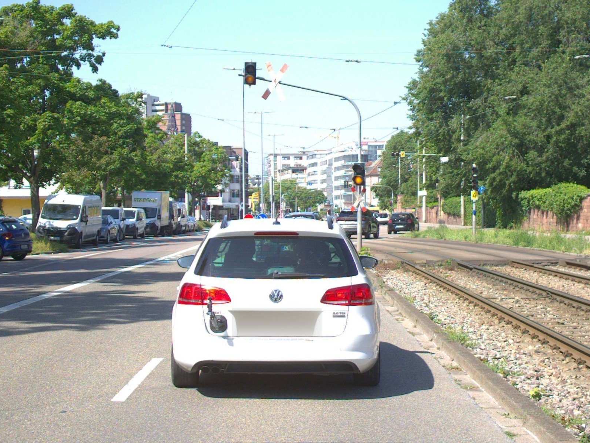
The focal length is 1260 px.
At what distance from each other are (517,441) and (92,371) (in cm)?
487

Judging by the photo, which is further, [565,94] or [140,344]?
[565,94]

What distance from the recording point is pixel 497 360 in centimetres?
1258

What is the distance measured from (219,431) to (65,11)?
5615 cm

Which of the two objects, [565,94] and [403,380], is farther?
[565,94]

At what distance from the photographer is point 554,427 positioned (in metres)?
8.59

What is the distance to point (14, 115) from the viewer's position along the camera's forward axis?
51932 mm

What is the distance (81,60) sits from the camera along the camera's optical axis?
63.1 meters

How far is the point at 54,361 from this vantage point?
500 inches

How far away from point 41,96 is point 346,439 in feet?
188

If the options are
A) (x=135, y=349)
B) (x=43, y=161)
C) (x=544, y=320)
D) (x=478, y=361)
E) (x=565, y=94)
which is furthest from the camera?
(x=565, y=94)

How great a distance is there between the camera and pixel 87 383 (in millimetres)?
11087

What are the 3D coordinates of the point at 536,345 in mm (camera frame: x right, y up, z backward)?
(2763, -1411, -14433)

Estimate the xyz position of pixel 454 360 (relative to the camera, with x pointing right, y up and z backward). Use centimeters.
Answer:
(166, -143, -1308)

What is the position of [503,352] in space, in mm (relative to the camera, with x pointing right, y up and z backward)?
(2263, -1414, -13706)

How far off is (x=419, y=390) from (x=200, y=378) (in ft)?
6.74

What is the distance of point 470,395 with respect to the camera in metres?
10.4

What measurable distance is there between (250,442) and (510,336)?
798cm

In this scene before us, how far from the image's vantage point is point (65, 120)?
195 ft

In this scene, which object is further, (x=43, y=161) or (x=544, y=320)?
(x=43, y=161)

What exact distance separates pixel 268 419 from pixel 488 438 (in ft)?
5.60

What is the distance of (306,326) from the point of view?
31.6ft

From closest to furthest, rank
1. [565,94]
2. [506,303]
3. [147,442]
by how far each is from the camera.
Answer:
1. [147,442]
2. [506,303]
3. [565,94]
